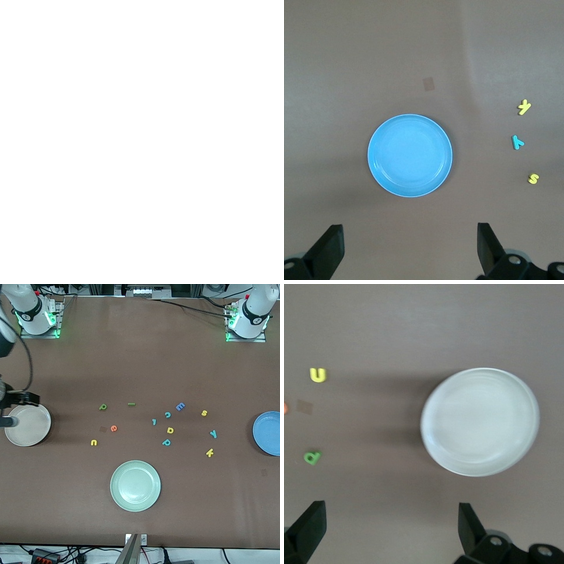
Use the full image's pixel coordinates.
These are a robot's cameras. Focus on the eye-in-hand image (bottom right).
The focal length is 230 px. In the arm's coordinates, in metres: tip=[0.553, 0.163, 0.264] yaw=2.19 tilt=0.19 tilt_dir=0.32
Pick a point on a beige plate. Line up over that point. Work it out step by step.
Beige plate: at (480, 422)
Going straight down, the gripper lands at: (409, 414)
Error right in the picture: about 0.128 m
Error up in the picture: about -0.013 m
Picture right, in the arm's axes = (cos(yaw), sin(yaw)) = (cos(2.19), sin(2.19)) = (-0.580, 0.814)
Picture up, in the arm's axes = (-sin(yaw), cos(yaw)) = (-0.814, -0.580)
Move = error right * picture right + error up * picture up = 0.128 * (-0.580, 0.814) + (-0.013) * (-0.814, -0.580) = (-0.064, 0.112) m
Goal = tip + move = (0.553, 0.163) + (-0.064, 0.112) = (0.489, 0.275) m
Distance to move = sqrt((-0.064)^2 + 0.112^2) = 0.129 m
Lined up before moving (within 0.02 m)? 0.129 >= 0.02, so no
